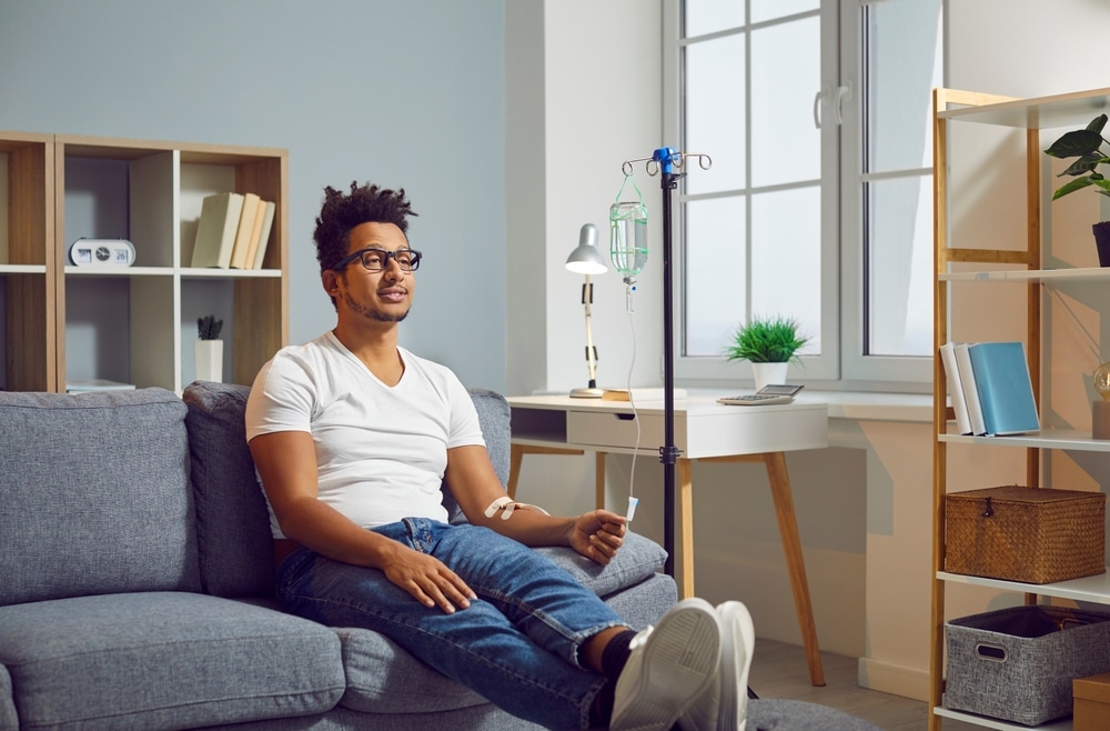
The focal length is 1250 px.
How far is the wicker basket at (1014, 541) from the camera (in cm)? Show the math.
Endpoints: (944, 535), (1105, 537)
Actual size ≈ 33.4 cm
Apparent size = sqrt((1105 - 944)^2 + (537 - 535)^2) = 161 px
Distance = focal length * actual size / apparent size = 1250 * 33.4 / 161 = 259.3 cm
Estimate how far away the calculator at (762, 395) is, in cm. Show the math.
Endpoints: (721, 397), (799, 392)
Actual size ≈ 20.6 cm
Apparent size = sqrt((799 - 721)^2 + (397 - 392)^2) = 78 px
Distance = focal length * actual size / apparent size = 1250 * 20.6 / 78 = 330.1 cm
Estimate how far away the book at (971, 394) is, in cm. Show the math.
Endpoints: (961, 343), (980, 435)
Actual size ≈ 19.6 cm
Apparent size = sqrt((980 - 961)^2 + (435 - 343)^2) = 94 px
Distance = focal length * actual size / apparent size = 1250 * 19.6 / 94 = 260.6 cm
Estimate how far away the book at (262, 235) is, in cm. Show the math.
Endpoints: (268, 201), (252, 269)
Actual size ≈ 19.3 cm
Apparent size = sqrt((268 - 252)^2 + (269 - 201)^2) = 70 px
Distance = focal length * actual size / apparent size = 1250 * 19.3 / 70 = 344.6 cm
